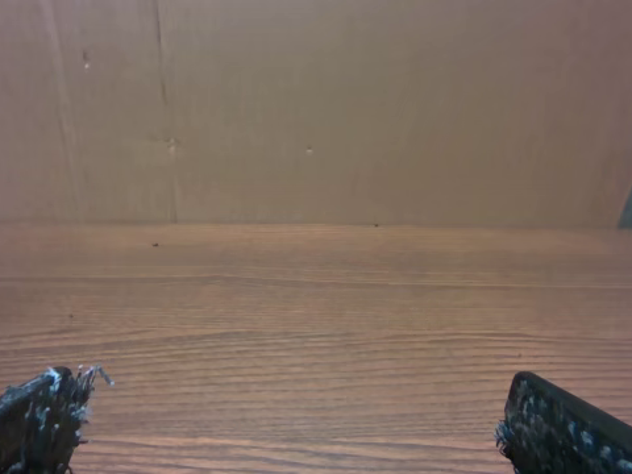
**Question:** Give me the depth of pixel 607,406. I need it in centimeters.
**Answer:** 33.8 centimeters

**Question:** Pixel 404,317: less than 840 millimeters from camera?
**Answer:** yep

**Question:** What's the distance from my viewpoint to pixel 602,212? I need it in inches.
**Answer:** 25.6 inches

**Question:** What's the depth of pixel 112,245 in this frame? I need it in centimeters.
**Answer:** 55.9 centimeters

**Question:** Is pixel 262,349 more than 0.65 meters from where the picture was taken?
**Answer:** nope

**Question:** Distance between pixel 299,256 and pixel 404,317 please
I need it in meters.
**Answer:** 0.168 meters

